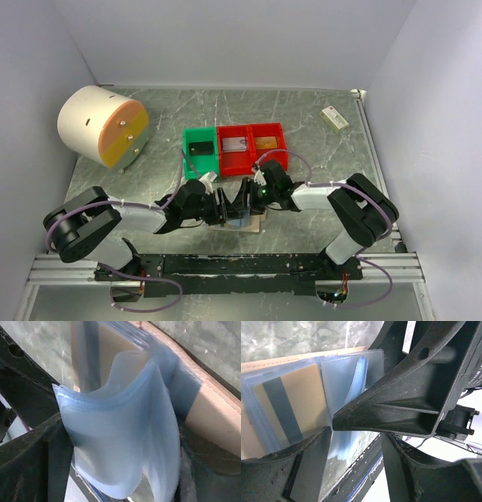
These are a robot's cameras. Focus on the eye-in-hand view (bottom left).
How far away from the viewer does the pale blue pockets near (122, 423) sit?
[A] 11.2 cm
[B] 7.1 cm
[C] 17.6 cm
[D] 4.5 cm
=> [A] 11.2 cm
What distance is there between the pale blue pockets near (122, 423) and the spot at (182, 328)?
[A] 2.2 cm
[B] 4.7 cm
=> [B] 4.7 cm
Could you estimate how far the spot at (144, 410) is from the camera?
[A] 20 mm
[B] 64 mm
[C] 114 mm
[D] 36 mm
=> [C] 114 mm
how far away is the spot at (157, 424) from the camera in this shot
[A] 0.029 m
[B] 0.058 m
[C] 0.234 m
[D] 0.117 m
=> [D] 0.117 m
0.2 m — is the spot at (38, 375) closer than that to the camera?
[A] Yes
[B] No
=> [A] Yes
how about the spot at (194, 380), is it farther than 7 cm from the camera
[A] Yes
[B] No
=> [A] Yes
